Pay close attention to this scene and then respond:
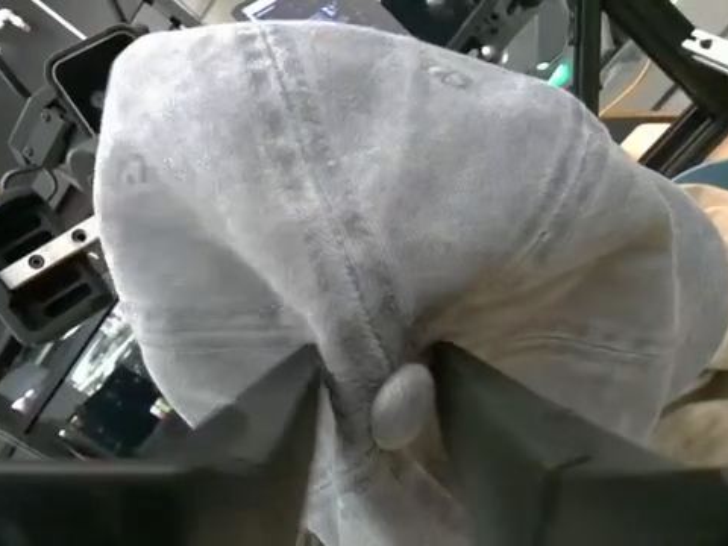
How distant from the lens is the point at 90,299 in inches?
8.60

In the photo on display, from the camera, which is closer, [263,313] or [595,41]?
[263,313]

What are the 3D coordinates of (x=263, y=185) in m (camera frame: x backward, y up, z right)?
(-0.097, 0.017, -0.020)

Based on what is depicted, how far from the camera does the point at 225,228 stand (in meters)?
0.10

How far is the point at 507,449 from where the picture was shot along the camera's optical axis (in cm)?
7.1

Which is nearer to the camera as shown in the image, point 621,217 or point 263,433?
point 263,433

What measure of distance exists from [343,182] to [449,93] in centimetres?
3.0

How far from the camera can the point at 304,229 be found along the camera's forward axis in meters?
0.10

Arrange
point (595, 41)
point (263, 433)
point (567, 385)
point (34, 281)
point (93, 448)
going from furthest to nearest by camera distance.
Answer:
1. point (93, 448)
2. point (595, 41)
3. point (34, 281)
4. point (567, 385)
5. point (263, 433)

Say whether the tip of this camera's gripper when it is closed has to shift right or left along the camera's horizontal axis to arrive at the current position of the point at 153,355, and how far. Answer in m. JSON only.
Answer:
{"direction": "left", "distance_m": 0.051}

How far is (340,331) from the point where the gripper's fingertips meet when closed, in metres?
0.02

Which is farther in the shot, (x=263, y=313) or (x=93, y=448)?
(x=93, y=448)

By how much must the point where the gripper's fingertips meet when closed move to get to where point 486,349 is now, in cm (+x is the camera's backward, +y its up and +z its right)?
(-0.4, 0.3, 2.4)

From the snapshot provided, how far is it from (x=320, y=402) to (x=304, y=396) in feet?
0.05

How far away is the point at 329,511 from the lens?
107mm

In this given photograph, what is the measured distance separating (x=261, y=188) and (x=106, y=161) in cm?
3.5

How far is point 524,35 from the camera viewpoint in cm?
134.3

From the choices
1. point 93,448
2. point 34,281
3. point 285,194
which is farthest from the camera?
point 93,448

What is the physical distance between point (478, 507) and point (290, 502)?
0.03 m

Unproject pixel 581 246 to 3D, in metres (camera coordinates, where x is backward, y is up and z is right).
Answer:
(-0.109, 0.006, 0.047)

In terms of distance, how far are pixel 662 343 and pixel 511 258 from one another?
5.0 cm

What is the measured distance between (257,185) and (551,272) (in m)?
0.07

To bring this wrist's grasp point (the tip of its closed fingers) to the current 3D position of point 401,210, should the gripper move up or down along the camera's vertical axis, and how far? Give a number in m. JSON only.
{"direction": "up", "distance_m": 0.033}

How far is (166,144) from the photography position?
98 millimetres

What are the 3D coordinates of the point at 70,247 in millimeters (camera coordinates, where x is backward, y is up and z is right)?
(-214, 11, -133)

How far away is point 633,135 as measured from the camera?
0.73 m

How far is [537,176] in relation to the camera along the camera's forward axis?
0.10m
